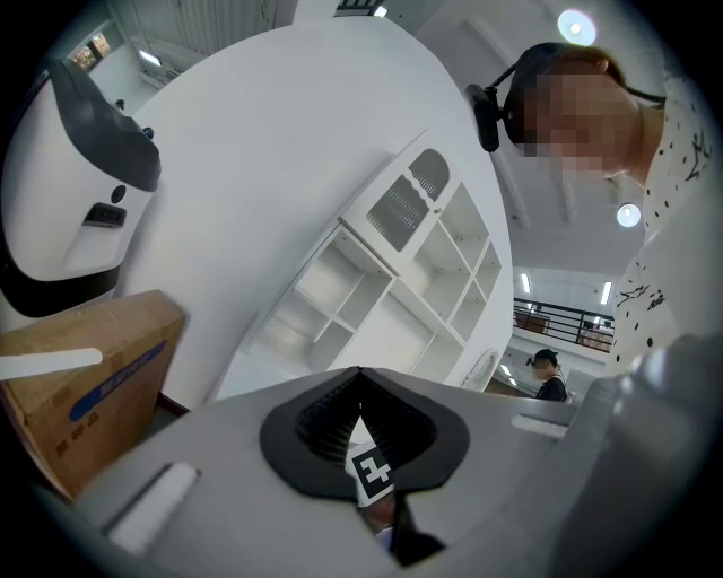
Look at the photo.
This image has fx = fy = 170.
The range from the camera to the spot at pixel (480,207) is 118.6 cm.
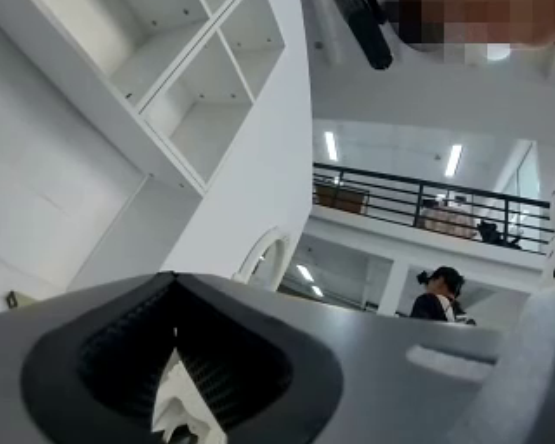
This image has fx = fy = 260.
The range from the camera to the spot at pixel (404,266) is 374.5 cm.
